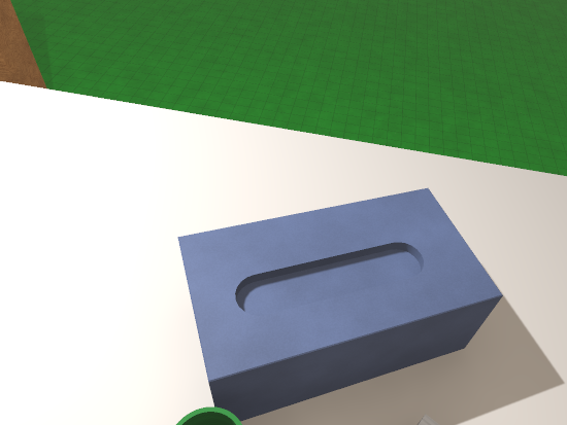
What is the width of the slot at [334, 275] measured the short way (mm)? 24 mm
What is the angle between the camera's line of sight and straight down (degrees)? 43 deg
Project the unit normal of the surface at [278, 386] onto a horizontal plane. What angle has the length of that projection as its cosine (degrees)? 0 deg
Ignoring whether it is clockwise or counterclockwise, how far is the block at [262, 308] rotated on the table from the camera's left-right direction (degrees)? 17 deg
